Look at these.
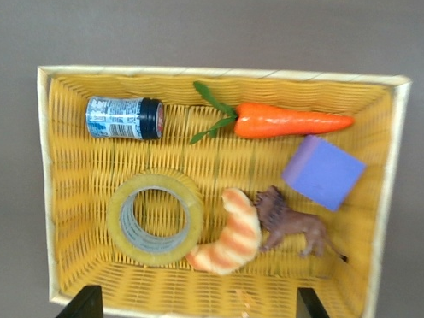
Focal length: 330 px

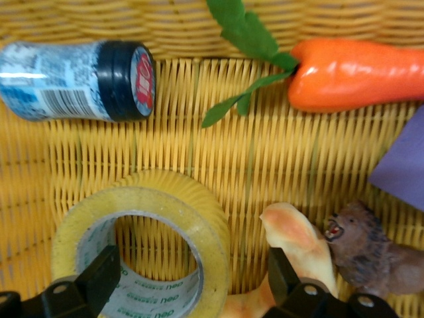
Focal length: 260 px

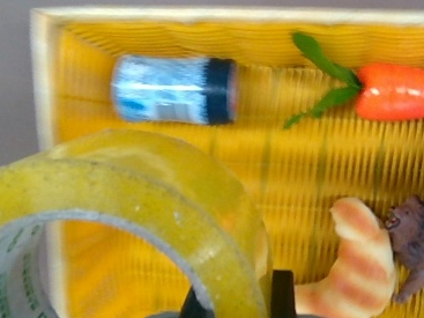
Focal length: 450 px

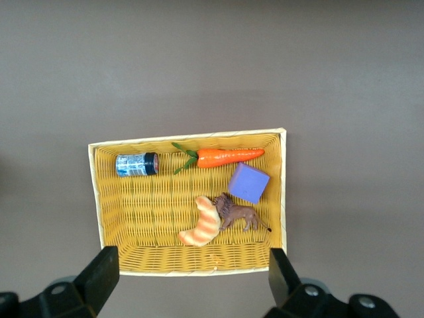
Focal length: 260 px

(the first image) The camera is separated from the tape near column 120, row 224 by 0.382 meters.
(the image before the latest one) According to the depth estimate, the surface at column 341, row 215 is 0.333 meters from the camera.
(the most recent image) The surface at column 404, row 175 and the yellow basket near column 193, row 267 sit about 0.500 meters from each other.
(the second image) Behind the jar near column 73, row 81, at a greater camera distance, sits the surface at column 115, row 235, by 0.068 meters.
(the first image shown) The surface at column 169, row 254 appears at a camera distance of 0.385 meters.
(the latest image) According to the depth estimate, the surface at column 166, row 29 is 0.534 meters from the camera.
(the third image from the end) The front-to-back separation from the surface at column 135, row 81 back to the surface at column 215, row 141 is 0.043 meters.
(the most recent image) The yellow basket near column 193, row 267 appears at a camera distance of 0.541 meters.
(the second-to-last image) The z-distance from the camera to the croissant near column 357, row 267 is 0.327 meters.
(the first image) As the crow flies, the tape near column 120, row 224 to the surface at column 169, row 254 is 0.066 meters.
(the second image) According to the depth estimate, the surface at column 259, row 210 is 0.192 meters from the camera.
